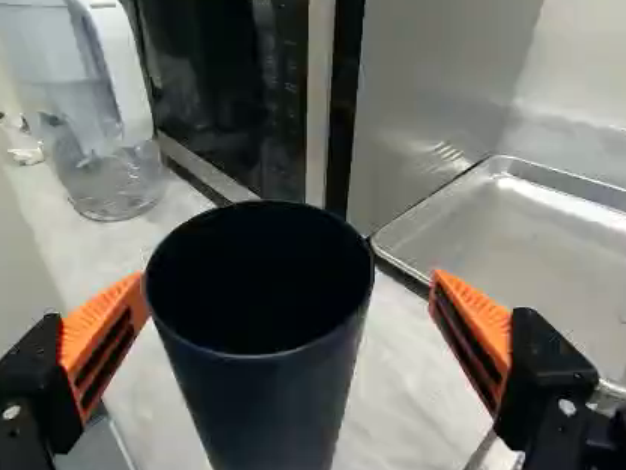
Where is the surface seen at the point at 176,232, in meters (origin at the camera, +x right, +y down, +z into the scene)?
(-0.059, -0.001, 0.152)

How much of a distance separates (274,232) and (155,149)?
0.34m

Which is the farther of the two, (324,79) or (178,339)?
(324,79)

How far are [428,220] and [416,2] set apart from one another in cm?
24.5

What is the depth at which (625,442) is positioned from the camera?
109 millimetres

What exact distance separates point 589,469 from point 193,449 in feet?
0.71

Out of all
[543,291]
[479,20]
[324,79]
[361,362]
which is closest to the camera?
[324,79]

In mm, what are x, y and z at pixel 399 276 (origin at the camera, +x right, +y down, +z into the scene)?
(86, 41, 377)

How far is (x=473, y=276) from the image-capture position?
0.38 metres

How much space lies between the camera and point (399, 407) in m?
0.27

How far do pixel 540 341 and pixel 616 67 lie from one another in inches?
20.25

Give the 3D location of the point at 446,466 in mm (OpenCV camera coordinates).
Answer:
(82, 143, 244)

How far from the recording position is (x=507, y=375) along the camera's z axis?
12.6 cm

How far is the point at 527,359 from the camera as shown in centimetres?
12.0

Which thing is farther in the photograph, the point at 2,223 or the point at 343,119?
the point at 2,223

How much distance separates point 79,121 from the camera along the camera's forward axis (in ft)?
1.15

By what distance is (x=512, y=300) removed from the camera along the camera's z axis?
1.159 feet

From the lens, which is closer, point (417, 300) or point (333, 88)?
point (333, 88)

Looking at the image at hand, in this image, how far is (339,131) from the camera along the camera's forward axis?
10.52 inches

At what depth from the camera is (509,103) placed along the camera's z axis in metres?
0.51

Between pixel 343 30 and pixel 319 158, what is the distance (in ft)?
0.30

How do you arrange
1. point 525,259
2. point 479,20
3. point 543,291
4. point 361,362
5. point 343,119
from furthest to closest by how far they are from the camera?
point 525,259
point 543,291
point 479,20
point 361,362
point 343,119

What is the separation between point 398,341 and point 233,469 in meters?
0.18
